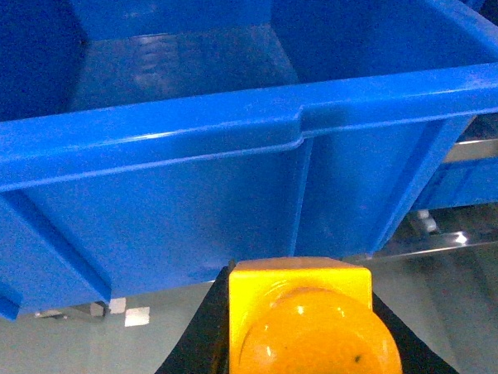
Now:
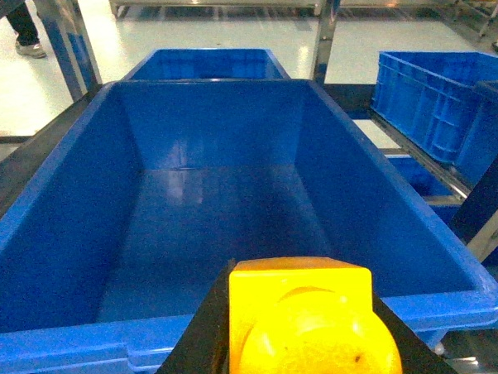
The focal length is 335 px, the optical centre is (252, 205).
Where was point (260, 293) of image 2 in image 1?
moved
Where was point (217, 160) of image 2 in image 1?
[174, 21]
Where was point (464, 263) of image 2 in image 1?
[483, 35]
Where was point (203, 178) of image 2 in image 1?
[160, 44]
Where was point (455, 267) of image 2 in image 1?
[468, 44]
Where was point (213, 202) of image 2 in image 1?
[171, 69]
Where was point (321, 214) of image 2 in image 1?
[299, 70]
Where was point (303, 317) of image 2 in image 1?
moved
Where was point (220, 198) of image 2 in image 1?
[180, 64]
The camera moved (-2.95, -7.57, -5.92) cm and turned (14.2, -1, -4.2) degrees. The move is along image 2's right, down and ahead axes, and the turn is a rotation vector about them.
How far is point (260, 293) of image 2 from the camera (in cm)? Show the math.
In image 1: it moved, so can't triangulate
Estimated depth ≈ 6.9 cm
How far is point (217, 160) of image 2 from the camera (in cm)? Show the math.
In image 1: (174, 21)
Lens distortion: small
Without the rotation = (174, 21) rotated by (-14.2, 1, 4.2) degrees = (197, 114)
Shift in y = 114 − 160 = -46 px
Pixels from centre = 114 − 205 = -91 px
Depth = (focal length × move down − pixels from centre × move ahead) ÷ shift = (335 × (-7.57) − (-91) × (-5.92)) ÷ (-46) = (-2535.95 − 538.72) ÷ (-46) = -3074.67 ÷ (-46) = 66.8 cm
